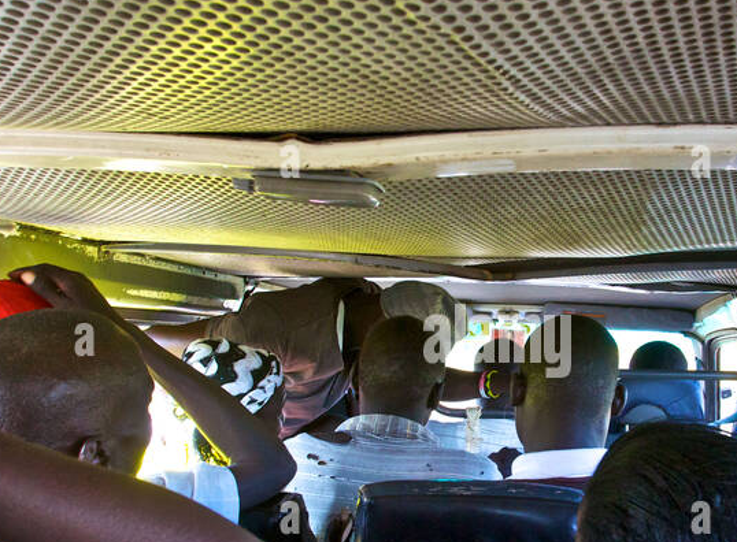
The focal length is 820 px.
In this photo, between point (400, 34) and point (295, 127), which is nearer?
point (400, 34)

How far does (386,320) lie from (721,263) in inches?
64.6

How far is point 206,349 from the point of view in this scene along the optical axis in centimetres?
342

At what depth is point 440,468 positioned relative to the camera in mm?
3610

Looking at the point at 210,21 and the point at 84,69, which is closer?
the point at 210,21

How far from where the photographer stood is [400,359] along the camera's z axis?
158 inches

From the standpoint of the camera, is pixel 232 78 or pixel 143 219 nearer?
pixel 232 78

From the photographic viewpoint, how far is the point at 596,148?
1911mm

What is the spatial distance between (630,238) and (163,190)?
1719 millimetres

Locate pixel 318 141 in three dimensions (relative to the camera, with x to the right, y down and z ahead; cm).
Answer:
(-10, -30, 209)

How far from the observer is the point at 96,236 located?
3763mm

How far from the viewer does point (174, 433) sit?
17.7ft

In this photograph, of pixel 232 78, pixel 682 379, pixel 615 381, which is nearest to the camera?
pixel 232 78

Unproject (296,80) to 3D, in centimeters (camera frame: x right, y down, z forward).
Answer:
(-12, -35, 168)

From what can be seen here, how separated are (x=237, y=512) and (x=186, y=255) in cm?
186

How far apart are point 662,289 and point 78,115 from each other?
3.70m

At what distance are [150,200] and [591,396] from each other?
2.00 meters

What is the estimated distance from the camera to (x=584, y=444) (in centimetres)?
354

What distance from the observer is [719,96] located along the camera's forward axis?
5.32 feet

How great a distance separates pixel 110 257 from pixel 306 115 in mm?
2494

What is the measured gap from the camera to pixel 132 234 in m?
3.71

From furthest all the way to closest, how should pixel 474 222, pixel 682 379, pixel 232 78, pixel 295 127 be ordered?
pixel 682 379 > pixel 474 222 > pixel 295 127 > pixel 232 78

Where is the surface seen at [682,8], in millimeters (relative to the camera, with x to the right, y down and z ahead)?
(478, -389, 1258)
